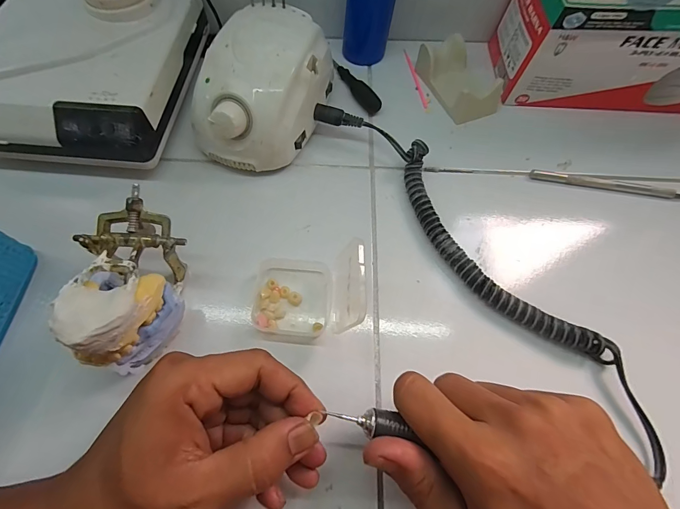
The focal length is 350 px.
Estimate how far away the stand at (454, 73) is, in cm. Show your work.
Edge pixels: (427, 42), (485, 117)
True span ≈ 9.9 cm
Span in pixels = sqrt((485 - 427)^2 + (117 - 42)^2) = 95 px
Distance = focal length * true span / span in pixels = 350 * 9.9 / 95 = 36.5 cm
